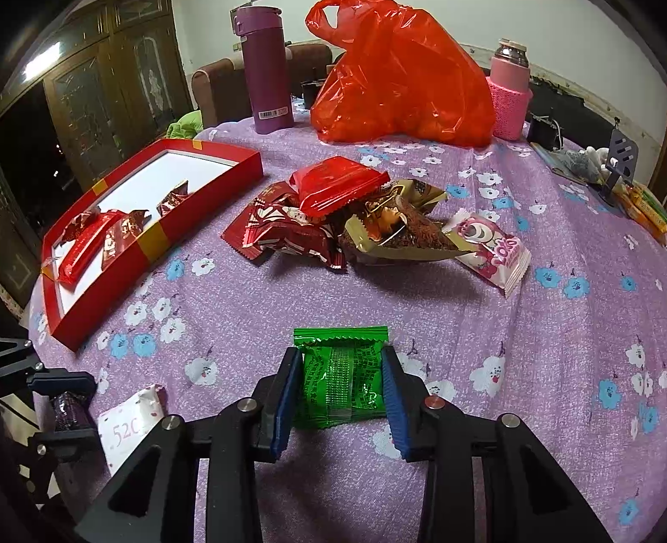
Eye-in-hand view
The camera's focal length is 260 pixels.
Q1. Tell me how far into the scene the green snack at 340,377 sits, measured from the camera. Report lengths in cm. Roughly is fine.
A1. 11 cm

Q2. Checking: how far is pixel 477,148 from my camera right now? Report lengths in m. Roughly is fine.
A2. 0.28 m

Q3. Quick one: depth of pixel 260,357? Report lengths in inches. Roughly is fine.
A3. 5 in

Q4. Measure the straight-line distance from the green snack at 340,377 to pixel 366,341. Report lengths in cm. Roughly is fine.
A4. 2 cm

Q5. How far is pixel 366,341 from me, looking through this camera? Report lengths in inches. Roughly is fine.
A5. 5 in

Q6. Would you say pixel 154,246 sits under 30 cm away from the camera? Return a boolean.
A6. true

